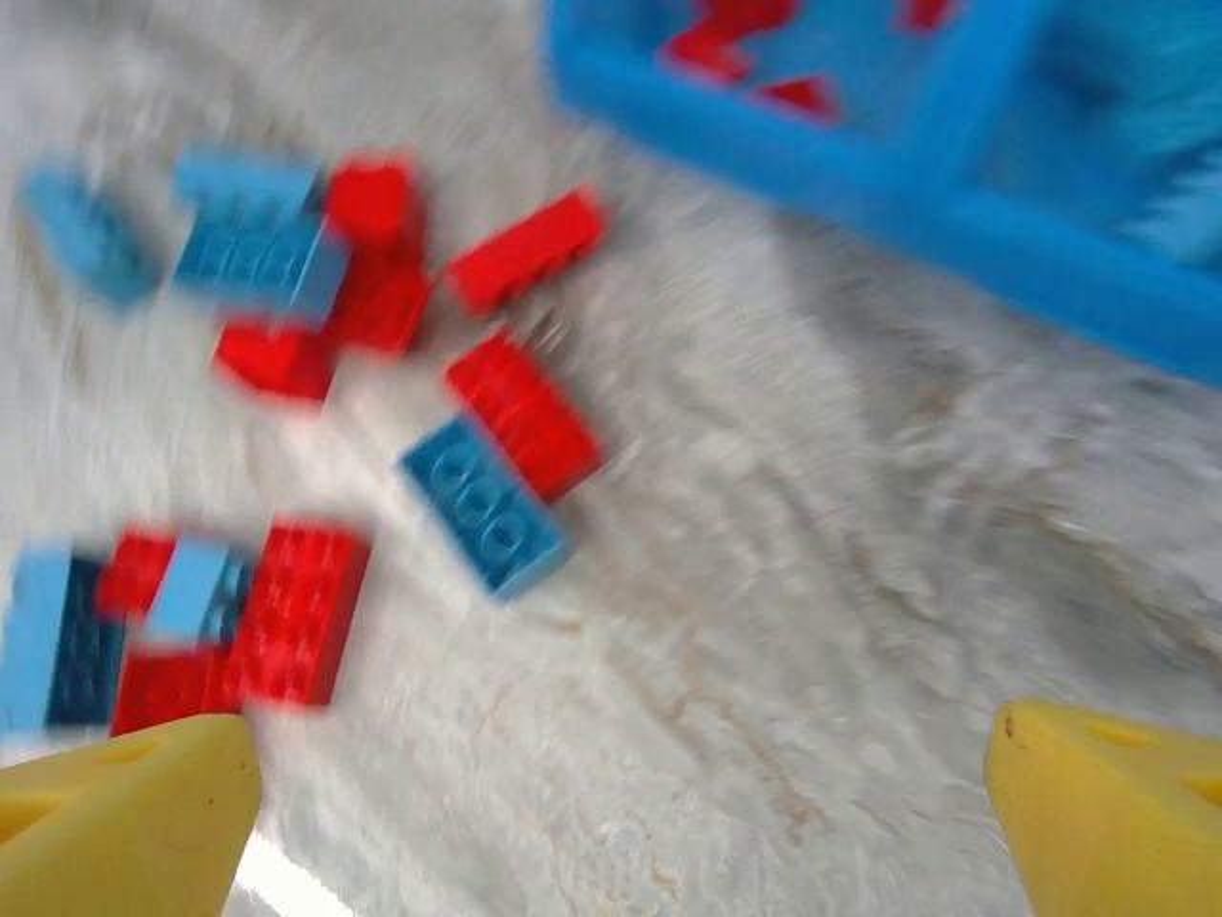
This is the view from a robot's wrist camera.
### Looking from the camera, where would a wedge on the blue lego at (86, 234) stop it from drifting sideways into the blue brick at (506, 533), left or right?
Right

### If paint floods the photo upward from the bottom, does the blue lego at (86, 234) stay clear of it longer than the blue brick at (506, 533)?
Yes

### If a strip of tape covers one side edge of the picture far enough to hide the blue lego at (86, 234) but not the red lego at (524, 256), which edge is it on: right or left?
Left

